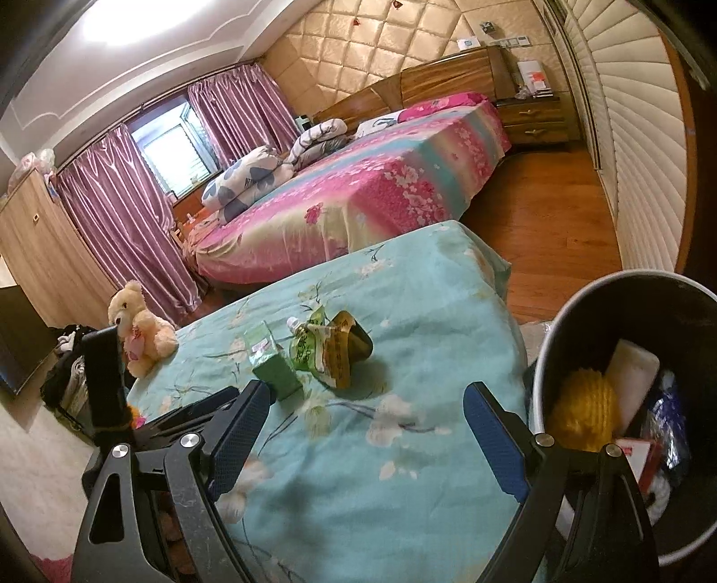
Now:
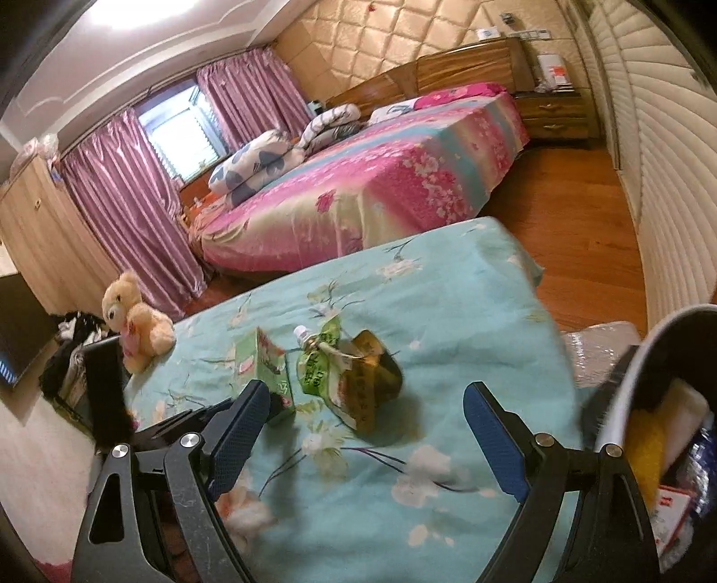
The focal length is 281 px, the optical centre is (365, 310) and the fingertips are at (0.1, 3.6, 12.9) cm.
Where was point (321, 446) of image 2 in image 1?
[309, 407]
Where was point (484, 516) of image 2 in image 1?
[441, 449]
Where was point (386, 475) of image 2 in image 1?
[361, 422]
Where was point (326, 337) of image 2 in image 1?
[313, 322]
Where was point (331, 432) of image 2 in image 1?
[318, 395]
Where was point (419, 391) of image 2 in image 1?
[388, 357]
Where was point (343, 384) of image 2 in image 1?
[325, 352]
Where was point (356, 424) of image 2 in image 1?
[336, 383]
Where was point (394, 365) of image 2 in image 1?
[365, 335]
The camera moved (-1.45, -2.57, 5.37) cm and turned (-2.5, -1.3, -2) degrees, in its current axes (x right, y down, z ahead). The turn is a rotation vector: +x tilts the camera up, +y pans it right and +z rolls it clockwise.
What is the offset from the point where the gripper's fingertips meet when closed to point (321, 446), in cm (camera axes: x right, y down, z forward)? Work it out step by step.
Match in image 1: (309, 407)
Lens distortion: too large to triangulate
Depth by eye: about 19.0 cm
Right of the camera: about -3.3 cm
Down from the camera: about 10.1 cm
From the fingertips = (right, down, depth) - fingertips = (-3.3, 10.1, 19.0) - (0.1, 3.6, 12.9) = (-3.4, 6.5, 6.1) cm
Between the fingers? no
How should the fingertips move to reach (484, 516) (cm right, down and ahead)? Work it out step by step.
Match in image 1: (441, 449)
Lens distortion: too large to triangulate
Depth by eye: about 11.0 cm
Right of the camera: about 6.4 cm
Down from the camera: about 11.1 cm
From the fingertips = (right, down, depth) - fingertips = (6.4, 11.1, 11.0) - (0.1, 3.6, 12.9) = (6.3, 7.5, -1.9) cm
Between the fingers? no
